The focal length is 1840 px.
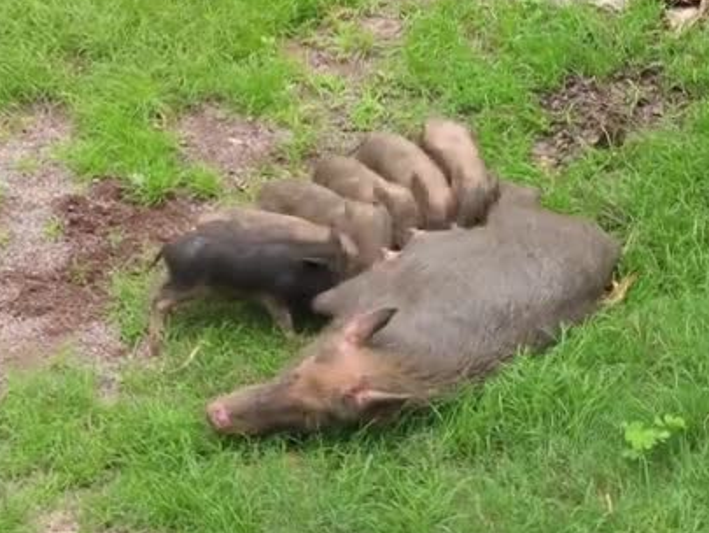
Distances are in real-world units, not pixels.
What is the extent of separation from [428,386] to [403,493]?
46cm

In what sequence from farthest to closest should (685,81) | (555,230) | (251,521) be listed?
(685,81) → (555,230) → (251,521)

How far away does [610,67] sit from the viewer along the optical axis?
7.72 m

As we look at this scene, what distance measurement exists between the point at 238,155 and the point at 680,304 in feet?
6.42

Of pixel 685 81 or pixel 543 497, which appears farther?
pixel 685 81

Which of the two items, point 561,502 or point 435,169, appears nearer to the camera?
point 561,502

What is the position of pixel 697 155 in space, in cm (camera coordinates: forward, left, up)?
(705, -131, 43)

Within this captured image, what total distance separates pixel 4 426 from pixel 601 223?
7.76 ft

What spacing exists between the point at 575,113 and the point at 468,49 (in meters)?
0.60

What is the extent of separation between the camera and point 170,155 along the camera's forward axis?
725cm

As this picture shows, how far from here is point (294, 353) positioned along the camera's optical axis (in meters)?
6.17

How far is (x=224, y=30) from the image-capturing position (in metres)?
7.91

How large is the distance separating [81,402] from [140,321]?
1.61 ft

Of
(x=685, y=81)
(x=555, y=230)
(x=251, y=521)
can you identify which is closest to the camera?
(x=251, y=521)

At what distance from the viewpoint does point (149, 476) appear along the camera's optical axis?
221 inches

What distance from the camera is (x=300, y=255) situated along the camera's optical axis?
6.19 m

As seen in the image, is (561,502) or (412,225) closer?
(561,502)

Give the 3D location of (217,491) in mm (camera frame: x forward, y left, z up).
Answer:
(5521, 411, -678)

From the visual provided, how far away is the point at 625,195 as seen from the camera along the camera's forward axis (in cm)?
690

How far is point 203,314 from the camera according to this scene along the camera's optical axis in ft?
21.1

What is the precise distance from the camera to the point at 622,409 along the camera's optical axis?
18.9 ft

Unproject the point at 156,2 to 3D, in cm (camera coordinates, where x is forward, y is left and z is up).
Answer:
(806, 87, 116)

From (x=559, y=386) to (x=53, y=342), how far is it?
5.71 ft
